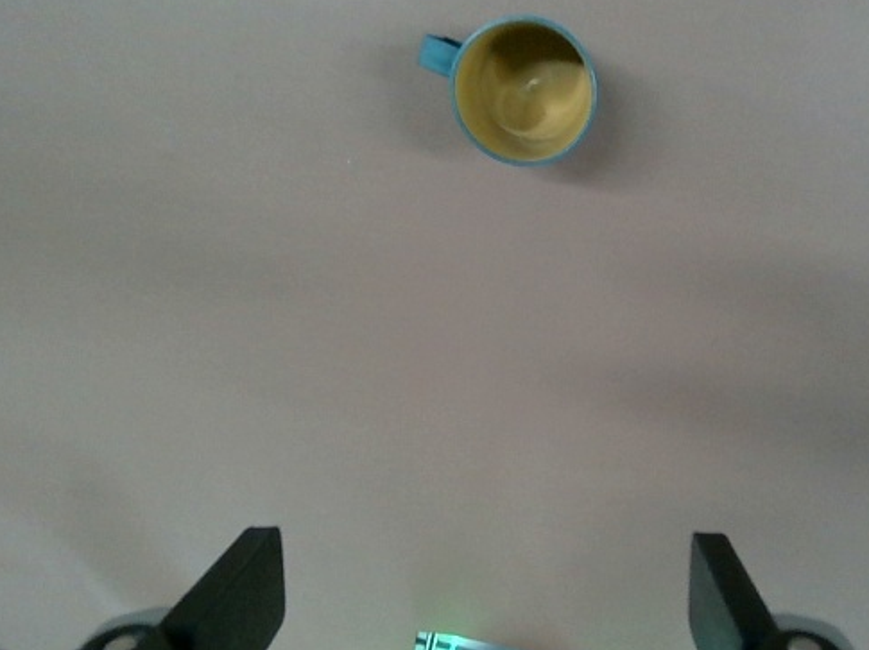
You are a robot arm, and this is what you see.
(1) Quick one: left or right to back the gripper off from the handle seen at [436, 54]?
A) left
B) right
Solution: B) right
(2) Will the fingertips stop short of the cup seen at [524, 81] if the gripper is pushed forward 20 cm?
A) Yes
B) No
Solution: A) Yes
